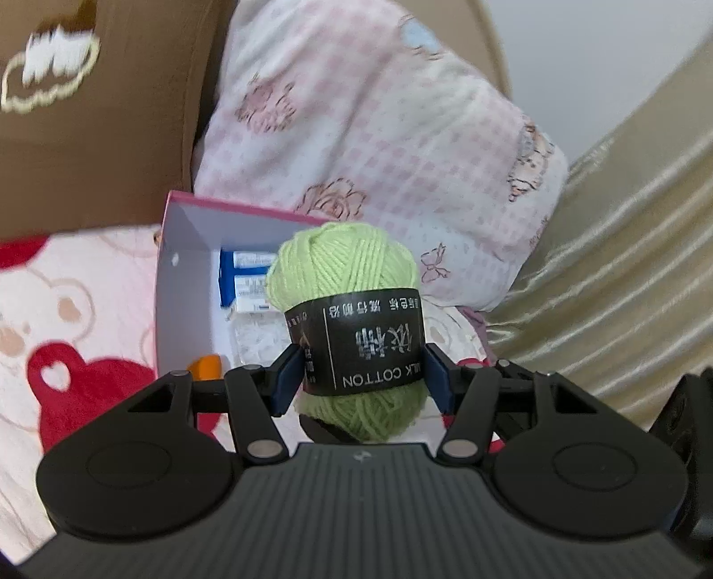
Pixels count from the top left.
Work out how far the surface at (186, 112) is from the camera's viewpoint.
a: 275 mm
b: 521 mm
a
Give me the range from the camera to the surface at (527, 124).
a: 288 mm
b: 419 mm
b
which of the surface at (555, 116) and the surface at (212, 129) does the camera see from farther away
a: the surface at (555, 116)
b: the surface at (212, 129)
a
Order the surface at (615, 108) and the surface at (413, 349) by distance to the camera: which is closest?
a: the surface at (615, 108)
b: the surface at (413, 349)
b
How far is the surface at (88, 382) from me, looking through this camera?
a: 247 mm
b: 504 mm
a
